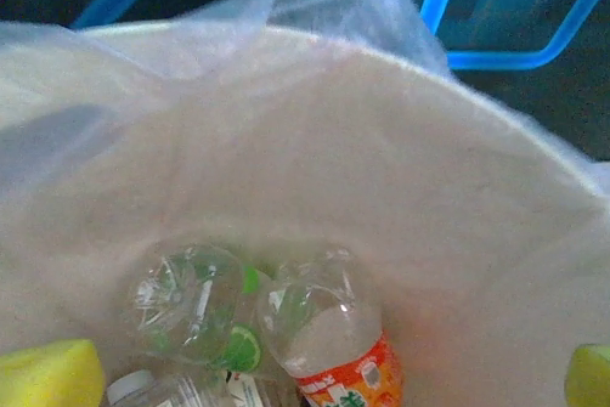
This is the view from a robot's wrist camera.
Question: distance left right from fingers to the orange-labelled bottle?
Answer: 9 millimeters right

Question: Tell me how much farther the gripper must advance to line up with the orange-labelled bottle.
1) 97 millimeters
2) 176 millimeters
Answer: 1

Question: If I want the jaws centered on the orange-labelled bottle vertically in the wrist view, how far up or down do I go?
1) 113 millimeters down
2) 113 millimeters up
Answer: 1

